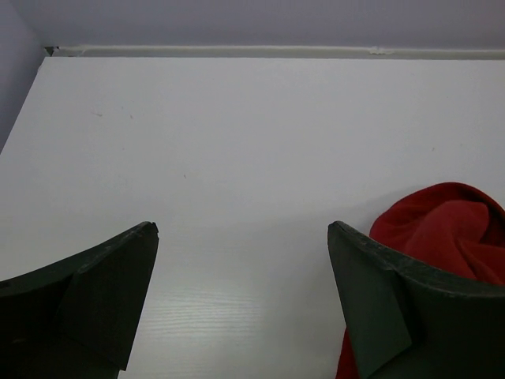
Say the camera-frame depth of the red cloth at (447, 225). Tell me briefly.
Around 329 millimetres.

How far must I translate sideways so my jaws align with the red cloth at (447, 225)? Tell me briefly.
Looks like 214 millimetres to the right.

